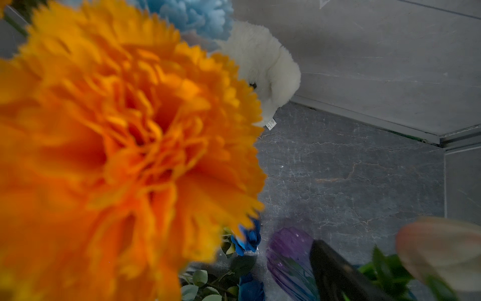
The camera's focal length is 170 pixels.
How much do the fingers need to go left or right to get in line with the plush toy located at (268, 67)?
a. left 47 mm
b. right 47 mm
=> b
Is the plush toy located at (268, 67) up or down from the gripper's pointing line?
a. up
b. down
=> a
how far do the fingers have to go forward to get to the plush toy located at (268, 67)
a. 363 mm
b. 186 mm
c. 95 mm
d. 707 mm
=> b
